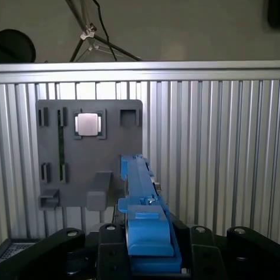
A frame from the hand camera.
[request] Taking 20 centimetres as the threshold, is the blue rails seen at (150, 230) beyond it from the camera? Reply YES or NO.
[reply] NO.
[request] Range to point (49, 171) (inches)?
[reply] 17.5 inches.
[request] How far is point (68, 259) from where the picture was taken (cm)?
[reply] 9.8 centimetres.
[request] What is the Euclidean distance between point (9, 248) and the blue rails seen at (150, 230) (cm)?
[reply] 47.1 centimetres.
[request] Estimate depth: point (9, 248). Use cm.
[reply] 44.7 centimetres.
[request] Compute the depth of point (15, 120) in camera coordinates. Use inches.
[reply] 17.5 inches.
